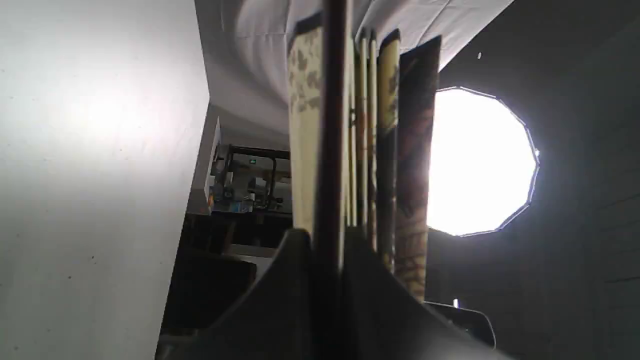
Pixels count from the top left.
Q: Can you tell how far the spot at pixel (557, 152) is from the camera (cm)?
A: 367.5 centimeters
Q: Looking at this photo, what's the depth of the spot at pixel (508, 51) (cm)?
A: 354.5 centimeters
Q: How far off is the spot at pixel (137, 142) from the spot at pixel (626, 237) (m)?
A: 4.012 meters
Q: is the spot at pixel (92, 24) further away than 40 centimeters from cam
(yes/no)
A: No
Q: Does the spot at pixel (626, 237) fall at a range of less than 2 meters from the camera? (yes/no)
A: No
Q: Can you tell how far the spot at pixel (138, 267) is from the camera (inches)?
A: 15.2 inches
